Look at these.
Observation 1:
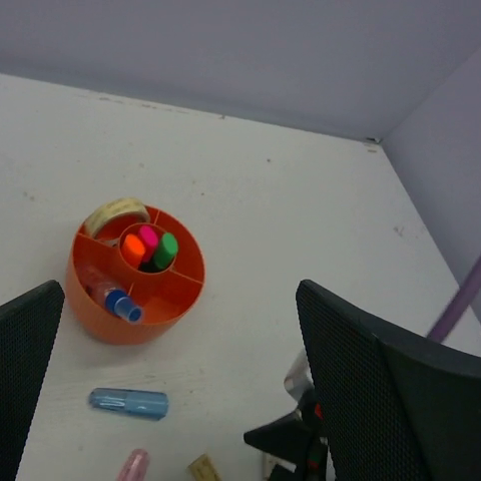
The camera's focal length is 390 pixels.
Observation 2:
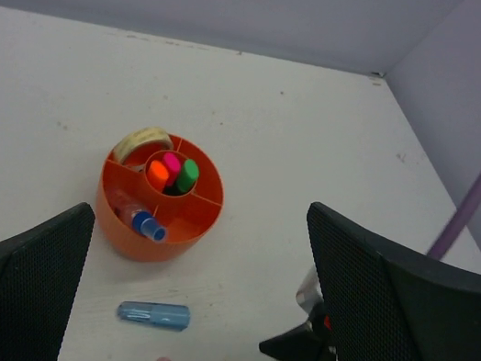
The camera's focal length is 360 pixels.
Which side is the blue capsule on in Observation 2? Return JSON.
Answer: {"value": "left"}
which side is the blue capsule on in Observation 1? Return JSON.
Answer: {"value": "left"}
